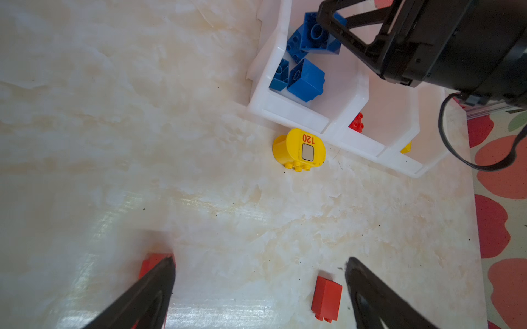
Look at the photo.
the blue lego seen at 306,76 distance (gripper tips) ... 22 cm
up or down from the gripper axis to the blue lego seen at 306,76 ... up
